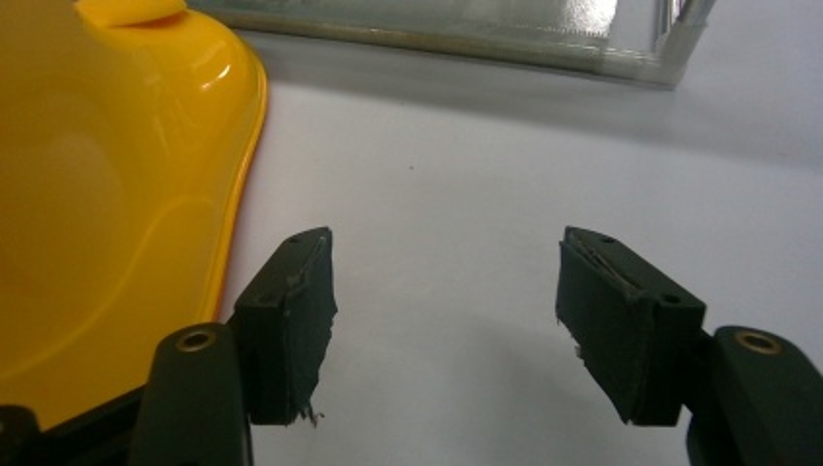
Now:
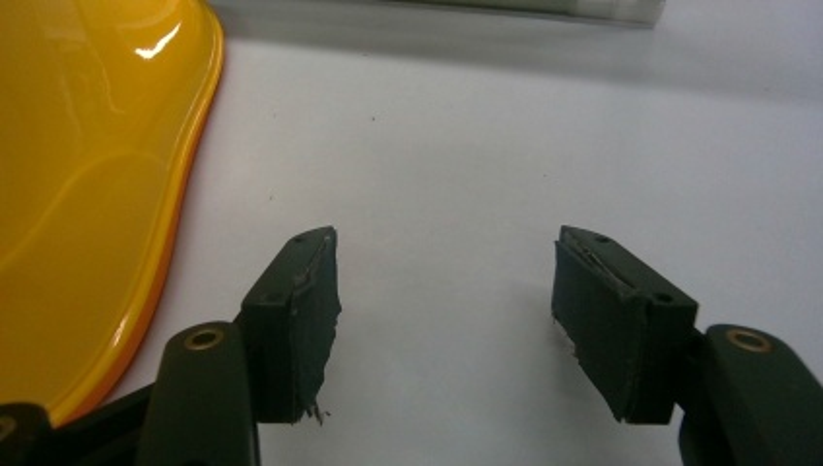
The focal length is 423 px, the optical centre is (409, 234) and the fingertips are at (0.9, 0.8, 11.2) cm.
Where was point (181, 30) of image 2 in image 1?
[230, 71]
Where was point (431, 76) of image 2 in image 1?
[466, 127]
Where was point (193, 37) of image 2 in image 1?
[241, 79]
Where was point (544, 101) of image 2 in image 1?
[572, 156]
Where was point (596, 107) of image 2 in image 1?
[622, 164]
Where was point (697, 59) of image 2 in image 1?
[716, 122]
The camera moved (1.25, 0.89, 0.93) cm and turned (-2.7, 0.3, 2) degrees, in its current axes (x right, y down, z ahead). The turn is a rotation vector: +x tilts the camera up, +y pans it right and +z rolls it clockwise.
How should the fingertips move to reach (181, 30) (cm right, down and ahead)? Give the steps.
Match in image 1: (230, 71)
Lens distortion: small
Without the rotation = (230, 71) rotated by (2.7, -0.3, -2) degrees = (218, 54)
Disparity in x = 218 - 181 = 37 px
Pixels from centre = 218 - 409 = -191 px
Depth = (focal length * move right - pixels from centre * move ahead) / disparity = (423 * 1.25 - (-191) * 0.93) / 37 = (528.75 - (-177.63)) / 37 = 706.38 / 37 = 19.1 cm
Right of the camera = (x - centre x) * depth / focal length = (181 - 409) * 19.1 / 423 = -10.3 cm
Down from the camera = (y - centre y) * depth / focal length = (30 - 234) * 19.1 / 423 = -9.2 cm
Offset = (right, down, depth) - fingertips = (-10.3, -9.2, 19.1) - (0.9, 0.8, 11.2) = (-11.2, -10.0, 7.9) cm
Between the fingers? no
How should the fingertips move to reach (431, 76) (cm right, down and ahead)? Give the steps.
Match in image 1: (466, 127)
Lens distortion: small
Without the rotation = (466, 127) rotated by (2.7, -0.3, -2) degrees = (460, 104)
Disparity in x = 460 - 431 = 29 px
Pixels from centre = 460 - 409 = 51 px
Depth = (focal length * move right - pixels from centre * move ahead) / disparity = (423 * 1.25 - 51 * 0.93) / 29 = (528.75 - 47.43) / 29 = 481.32 / 29 = 16.6 cm
Right of the camera = (x - centre x) * depth / focal length = (431 - 409) * 16.6 / 423 = 0.9 cm
Down from the camera = (y - centre y) * depth / focal length = (76 - 234) * 16.6 / 423 = -6.2 cm
Offset = (right, down, depth) - fingertips = (0.9, -6.2, 16.6) - (0.9, 0.8, 11.2) = (0.0, -7.0, 5.4) cm
Between the fingers? no
